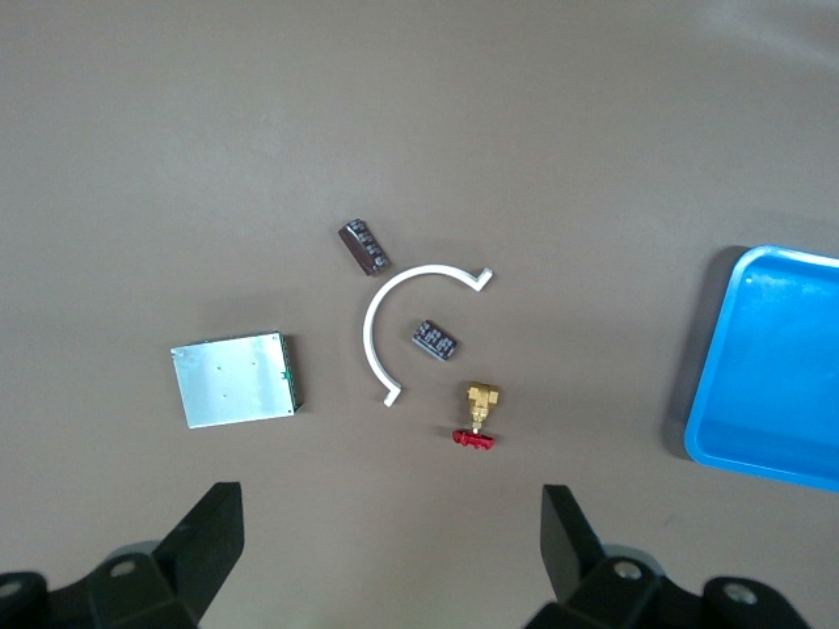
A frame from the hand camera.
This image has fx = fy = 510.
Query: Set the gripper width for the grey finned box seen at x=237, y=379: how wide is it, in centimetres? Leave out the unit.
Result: 13.2
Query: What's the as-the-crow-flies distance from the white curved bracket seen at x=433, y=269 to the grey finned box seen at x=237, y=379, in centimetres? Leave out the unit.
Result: 25.9
